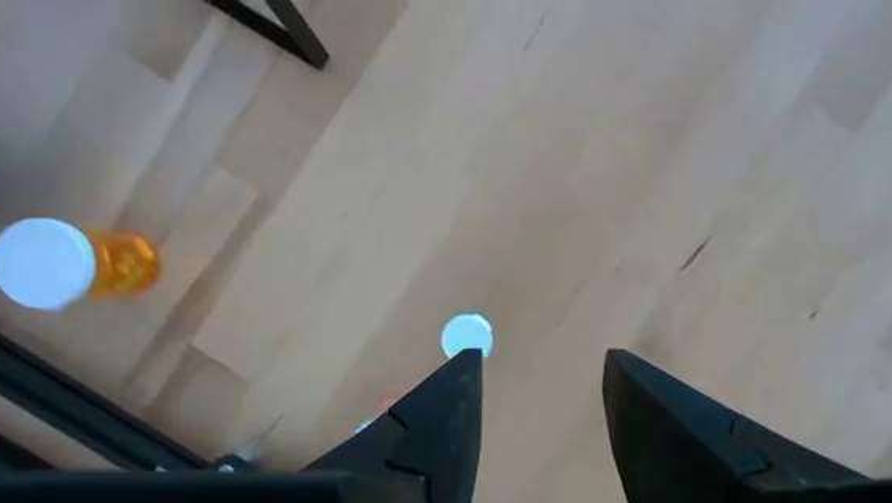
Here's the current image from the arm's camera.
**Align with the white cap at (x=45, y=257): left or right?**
left

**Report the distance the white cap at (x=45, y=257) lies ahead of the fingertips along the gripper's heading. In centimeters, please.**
14.8cm

